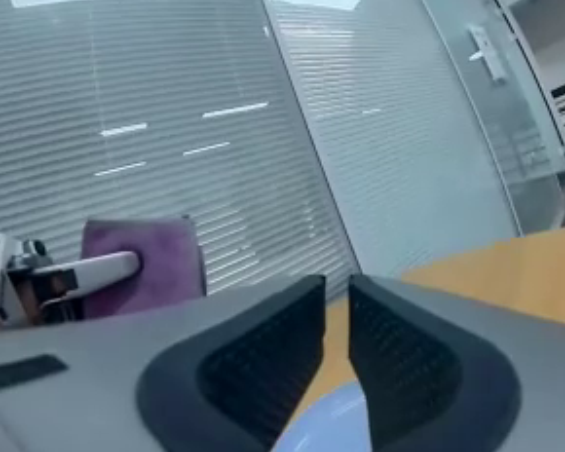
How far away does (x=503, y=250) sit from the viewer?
58.1 centimetres

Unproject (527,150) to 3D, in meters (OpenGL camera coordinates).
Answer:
(1.691, 0.422, -1.583)

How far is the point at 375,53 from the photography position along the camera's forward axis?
3.322 feet

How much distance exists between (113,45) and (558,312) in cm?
106.6

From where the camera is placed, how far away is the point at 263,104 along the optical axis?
2.623 feet

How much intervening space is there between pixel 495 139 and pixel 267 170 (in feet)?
4.691

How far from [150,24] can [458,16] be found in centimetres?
195.0

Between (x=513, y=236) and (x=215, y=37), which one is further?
(x=513, y=236)

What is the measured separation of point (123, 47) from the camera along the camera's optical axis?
25.39 inches

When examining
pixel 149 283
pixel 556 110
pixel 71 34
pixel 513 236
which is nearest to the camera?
pixel 149 283

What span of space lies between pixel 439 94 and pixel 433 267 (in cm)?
93.7

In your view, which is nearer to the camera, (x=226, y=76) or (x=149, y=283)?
(x=149, y=283)

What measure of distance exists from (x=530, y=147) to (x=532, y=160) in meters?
0.116

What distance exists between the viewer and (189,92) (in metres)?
0.718

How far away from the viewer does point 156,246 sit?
30.8cm

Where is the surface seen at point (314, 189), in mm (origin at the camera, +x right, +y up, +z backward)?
(91, 101, -848)

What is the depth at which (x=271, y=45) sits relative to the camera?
2.677 ft

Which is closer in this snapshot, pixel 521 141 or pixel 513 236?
pixel 513 236

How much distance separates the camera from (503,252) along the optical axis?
0.572 metres

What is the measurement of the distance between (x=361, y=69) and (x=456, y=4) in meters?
1.410

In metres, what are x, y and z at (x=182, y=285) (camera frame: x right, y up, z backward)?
(-0.100, -0.061, -0.305)

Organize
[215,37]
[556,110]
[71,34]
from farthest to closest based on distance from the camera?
[556,110] > [215,37] > [71,34]

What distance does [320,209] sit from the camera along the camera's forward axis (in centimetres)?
85.2
